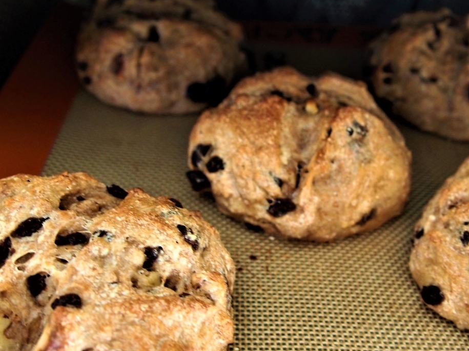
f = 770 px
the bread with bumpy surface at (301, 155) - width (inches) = 3.9
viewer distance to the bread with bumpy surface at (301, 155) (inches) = 13.6
